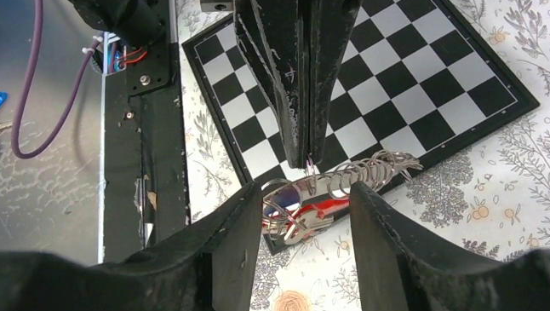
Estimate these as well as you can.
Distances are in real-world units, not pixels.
The direct distance between the spot at column 483, row 20 and the spot at column 186, row 112 works out to 39.3 cm.
From the lens, the spot at column 61, row 41 is about 63.5 cm away.
Depth-wise, of the spot at column 426, row 81 and the spot at column 306, row 54, the nearer is the spot at column 306, row 54.
The estimated depth of the spot at column 483, row 20 from the camera is 41.0 cm.
Between the spot at column 186, row 112 and the spot at column 363, row 29, the one lying at greater depth is the spot at column 186, row 112.
The spot at column 196, row 104 is at a depth of 51.1 cm.
